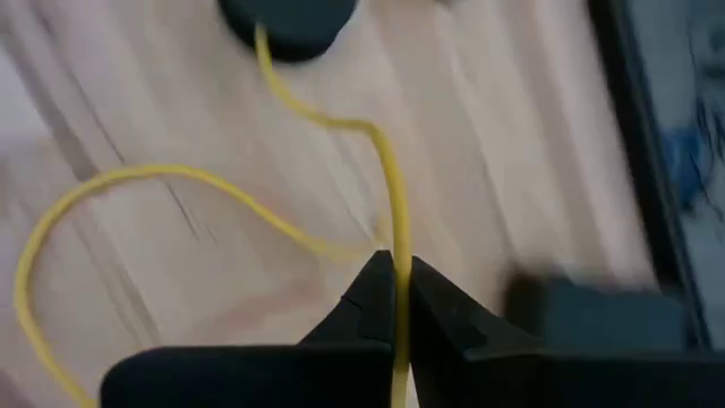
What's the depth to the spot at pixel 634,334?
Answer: roughly 25.5 centimetres
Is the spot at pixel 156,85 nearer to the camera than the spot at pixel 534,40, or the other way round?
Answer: the spot at pixel 156,85
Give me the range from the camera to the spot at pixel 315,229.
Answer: roughly 21.0 centimetres
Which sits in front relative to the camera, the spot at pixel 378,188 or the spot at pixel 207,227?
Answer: the spot at pixel 207,227
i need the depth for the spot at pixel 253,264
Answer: roughly 19.8 centimetres
